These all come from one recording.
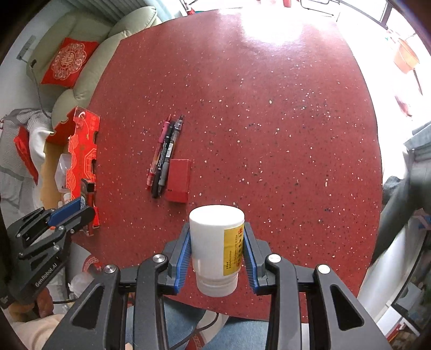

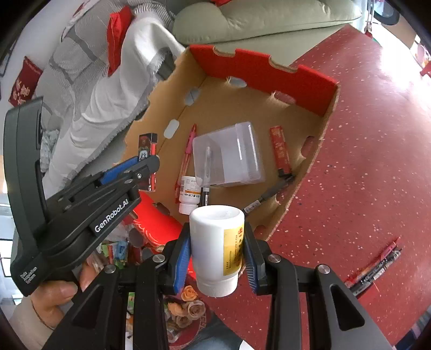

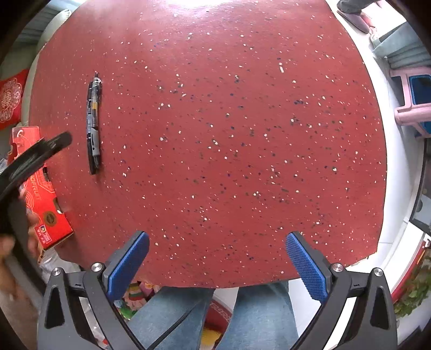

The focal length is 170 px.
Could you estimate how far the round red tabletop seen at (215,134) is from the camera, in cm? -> About 15.5 cm.
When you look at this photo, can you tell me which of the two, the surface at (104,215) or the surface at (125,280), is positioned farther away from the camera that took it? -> The surface at (104,215).
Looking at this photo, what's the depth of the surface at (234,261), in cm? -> About 18.3 cm.
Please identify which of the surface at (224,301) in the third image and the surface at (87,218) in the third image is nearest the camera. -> The surface at (87,218) in the third image.
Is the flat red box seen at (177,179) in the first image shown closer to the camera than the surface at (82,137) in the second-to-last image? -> Yes.
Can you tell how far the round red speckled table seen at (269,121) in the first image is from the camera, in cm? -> About 23.8 cm.
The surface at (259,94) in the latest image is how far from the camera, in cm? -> About 13.8 cm.
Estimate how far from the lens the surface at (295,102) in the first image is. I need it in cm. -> About 22.8 cm.
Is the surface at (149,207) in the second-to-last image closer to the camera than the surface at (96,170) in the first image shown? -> Yes.
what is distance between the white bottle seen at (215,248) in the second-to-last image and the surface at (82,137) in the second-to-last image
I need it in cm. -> About 127.0 cm.
